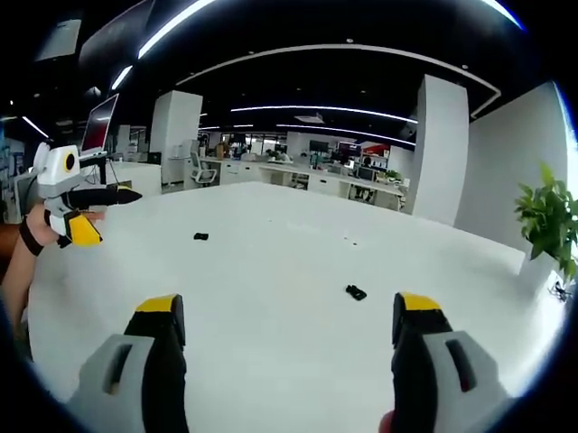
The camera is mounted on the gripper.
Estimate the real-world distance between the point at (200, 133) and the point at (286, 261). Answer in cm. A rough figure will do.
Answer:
572
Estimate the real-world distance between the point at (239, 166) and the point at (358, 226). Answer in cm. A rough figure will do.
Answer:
263
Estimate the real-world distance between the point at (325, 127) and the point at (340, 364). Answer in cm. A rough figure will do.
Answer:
524
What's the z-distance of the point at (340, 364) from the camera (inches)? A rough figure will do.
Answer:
5
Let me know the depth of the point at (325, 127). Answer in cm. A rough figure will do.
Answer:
461
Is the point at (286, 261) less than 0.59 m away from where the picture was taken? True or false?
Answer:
true
